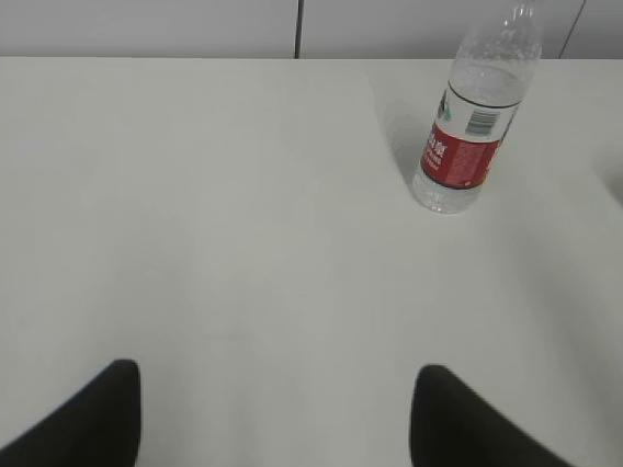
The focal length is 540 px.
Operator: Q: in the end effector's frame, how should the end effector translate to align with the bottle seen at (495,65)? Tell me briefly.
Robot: Approximately 16.5cm to the right and 5.5cm up.
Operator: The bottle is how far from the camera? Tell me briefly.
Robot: Somewhere near 41.4cm.
